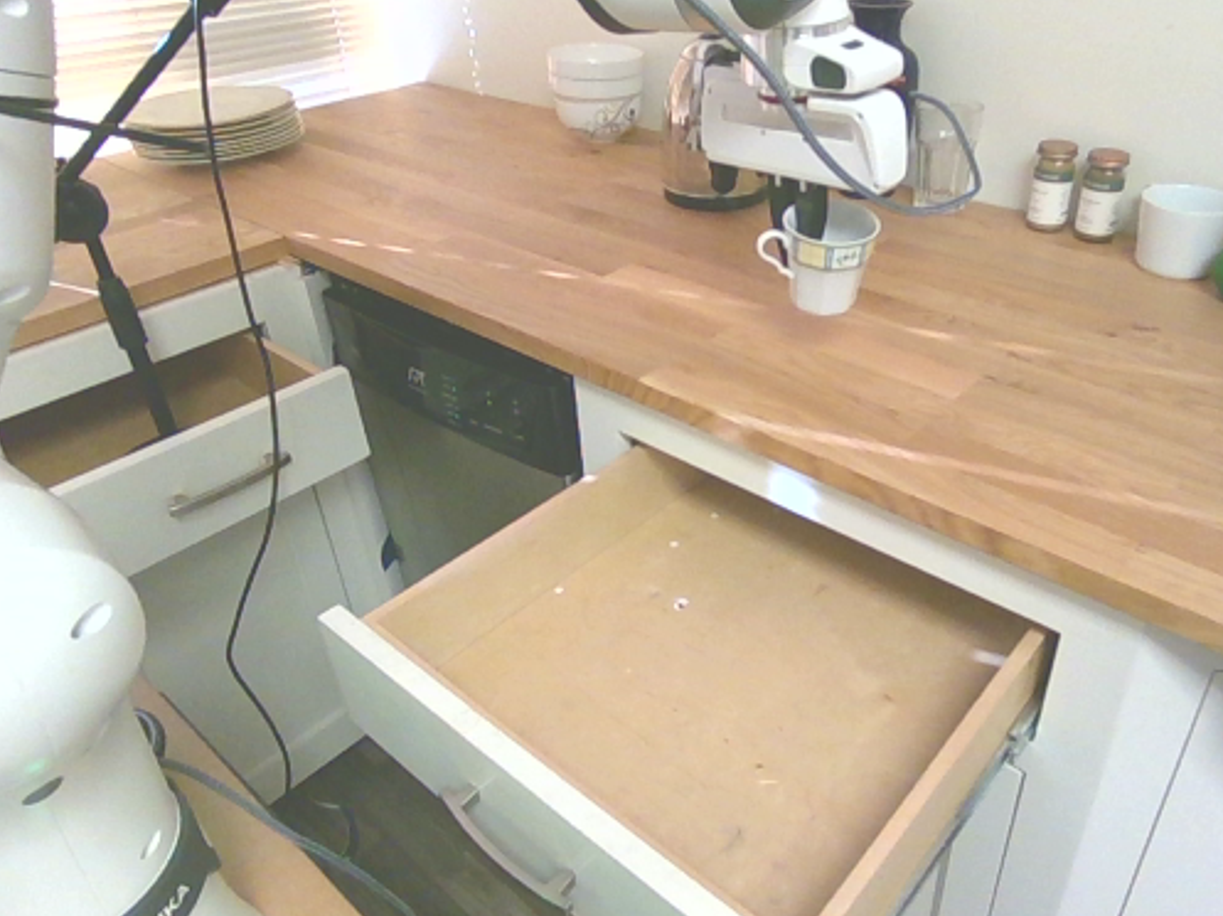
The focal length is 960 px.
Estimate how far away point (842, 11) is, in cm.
74.0
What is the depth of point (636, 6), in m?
0.690
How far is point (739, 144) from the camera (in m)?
0.838
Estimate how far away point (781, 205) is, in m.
0.843
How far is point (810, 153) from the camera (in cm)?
78.7
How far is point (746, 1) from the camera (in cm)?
64.4
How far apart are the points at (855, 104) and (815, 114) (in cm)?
5.0
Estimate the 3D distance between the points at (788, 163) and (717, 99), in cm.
9.0
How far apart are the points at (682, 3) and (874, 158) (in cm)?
18.5
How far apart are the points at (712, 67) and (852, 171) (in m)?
0.175
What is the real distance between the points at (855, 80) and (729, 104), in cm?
15.0
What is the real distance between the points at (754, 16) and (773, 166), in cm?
17.7
